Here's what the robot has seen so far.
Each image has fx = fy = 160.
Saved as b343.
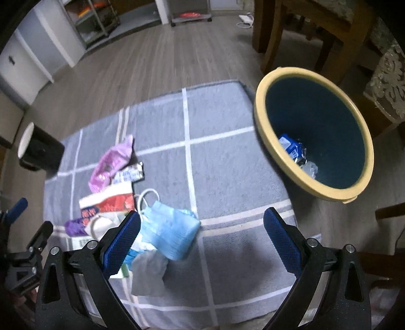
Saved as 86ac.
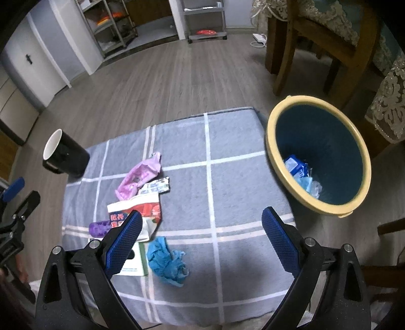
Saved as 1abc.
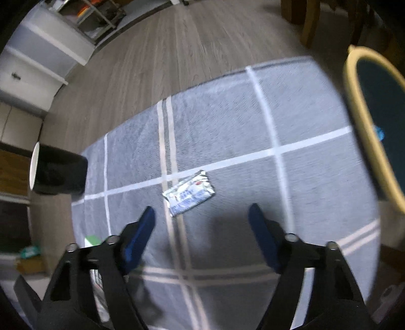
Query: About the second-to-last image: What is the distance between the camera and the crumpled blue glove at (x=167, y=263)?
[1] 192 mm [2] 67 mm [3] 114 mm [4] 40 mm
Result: 1
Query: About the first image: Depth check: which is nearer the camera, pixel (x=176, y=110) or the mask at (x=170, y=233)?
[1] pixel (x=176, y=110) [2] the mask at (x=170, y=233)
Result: 2
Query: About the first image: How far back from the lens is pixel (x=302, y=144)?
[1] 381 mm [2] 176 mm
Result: 1
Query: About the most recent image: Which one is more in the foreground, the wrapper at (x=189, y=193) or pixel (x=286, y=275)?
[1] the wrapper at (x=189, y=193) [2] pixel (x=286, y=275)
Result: 2
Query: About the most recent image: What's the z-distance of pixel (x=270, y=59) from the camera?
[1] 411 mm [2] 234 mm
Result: 1
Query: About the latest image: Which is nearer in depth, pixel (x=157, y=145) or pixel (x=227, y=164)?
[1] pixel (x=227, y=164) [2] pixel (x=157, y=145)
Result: 1
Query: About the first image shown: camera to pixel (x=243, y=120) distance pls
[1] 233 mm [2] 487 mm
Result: 1
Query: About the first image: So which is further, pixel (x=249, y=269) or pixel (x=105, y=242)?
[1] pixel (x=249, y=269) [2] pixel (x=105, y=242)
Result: 1
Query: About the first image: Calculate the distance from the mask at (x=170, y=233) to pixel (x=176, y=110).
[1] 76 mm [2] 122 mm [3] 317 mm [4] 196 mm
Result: 4
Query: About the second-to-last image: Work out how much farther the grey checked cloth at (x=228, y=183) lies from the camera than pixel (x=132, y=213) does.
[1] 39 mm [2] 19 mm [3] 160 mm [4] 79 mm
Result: 3
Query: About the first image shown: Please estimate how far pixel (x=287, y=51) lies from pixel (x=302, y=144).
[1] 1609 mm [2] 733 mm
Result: 2
